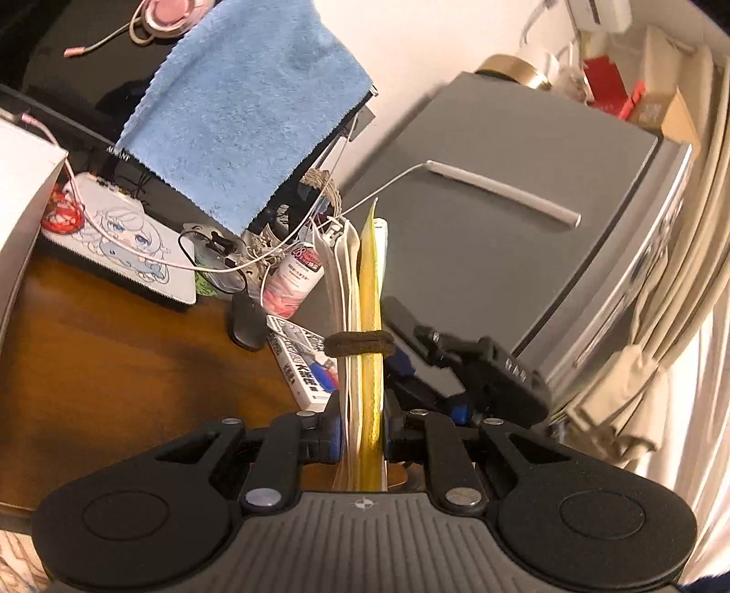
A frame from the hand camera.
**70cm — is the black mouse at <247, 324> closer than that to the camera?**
Yep

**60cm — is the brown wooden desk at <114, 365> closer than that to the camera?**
Yep

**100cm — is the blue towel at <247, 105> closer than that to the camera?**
Yep

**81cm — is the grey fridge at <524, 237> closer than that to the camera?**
Yep

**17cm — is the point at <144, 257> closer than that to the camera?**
Nope

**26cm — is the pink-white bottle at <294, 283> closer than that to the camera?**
Nope

